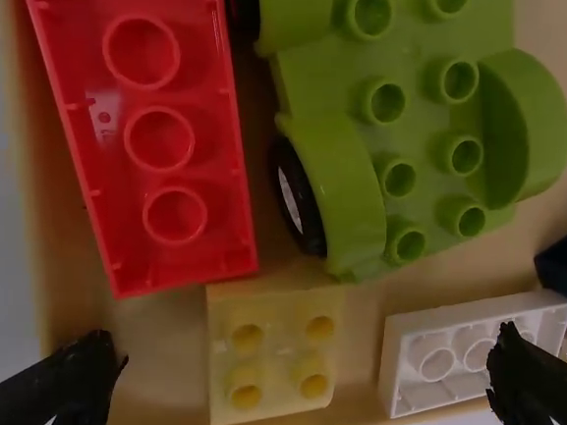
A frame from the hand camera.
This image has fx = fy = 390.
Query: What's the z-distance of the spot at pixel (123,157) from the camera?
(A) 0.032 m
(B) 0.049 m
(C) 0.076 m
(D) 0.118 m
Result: C
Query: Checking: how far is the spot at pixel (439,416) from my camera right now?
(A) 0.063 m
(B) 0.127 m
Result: B
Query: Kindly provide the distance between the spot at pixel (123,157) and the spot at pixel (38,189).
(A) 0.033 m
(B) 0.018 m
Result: B
